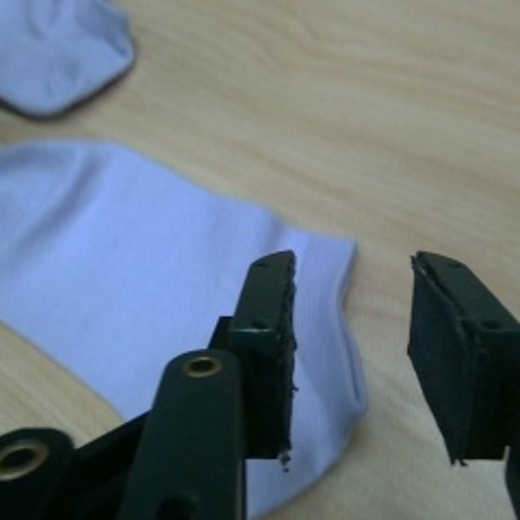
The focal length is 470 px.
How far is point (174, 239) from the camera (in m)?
0.173
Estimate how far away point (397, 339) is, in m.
0.150
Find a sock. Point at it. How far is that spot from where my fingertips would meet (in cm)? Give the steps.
Where the fingertips would meet: at (350, 287), depth ≈ 11.2 cm
Sock: at (105, 254), depth ≈ 17.4 cm
Ahead = object depth - fingertip depth = 17.4 - 11.2 = 6.2 cm
Right of the fingertips ≈ -8.6 cm
Down from the fingertips ≈ -0.8 cm
Distance = √(ahead² + right² + down²) = √(6.2² + (-8.6)² + (-0.8)²) = 10.6 cm
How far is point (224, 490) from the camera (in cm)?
4.8
